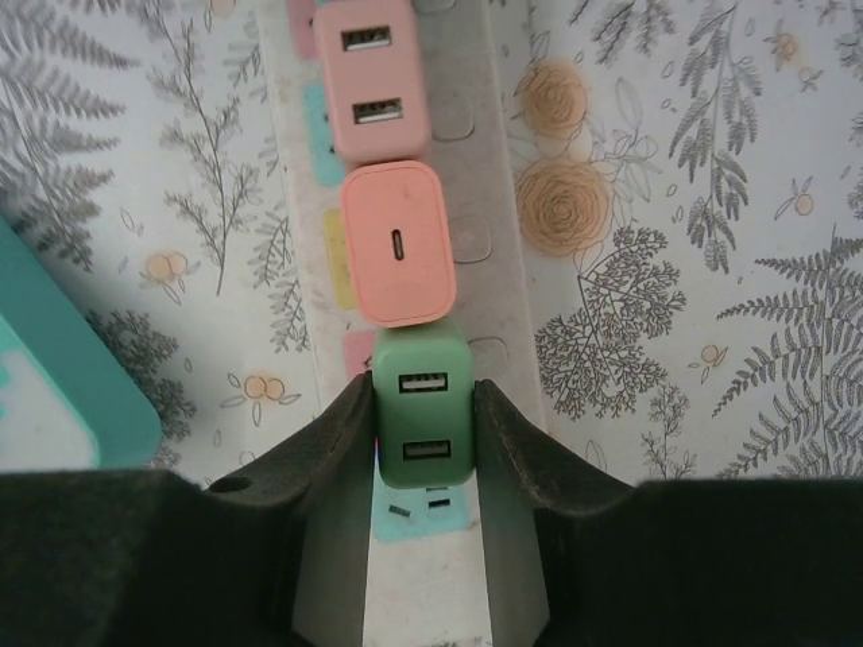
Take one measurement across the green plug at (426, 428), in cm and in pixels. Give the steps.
Actual size ~ 4.2 cm
Edge pixels: (419, 327), (431, 487)
Apparent size = sqrt((431 - 419)**2 + (487 - 327)**2) = 160 px
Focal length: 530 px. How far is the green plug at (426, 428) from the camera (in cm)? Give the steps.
Distance from the camera = focal length * actual size / apparent size = 530 * 4.2 / 160 = 13.9 cm
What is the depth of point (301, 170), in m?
0.182
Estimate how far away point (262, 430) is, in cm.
22.3
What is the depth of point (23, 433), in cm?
17.2
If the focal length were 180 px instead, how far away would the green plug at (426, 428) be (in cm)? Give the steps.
Distance from the camera = focal length * actual size / apparent size = 180 * 4.2 / 160 = 4.7 cm
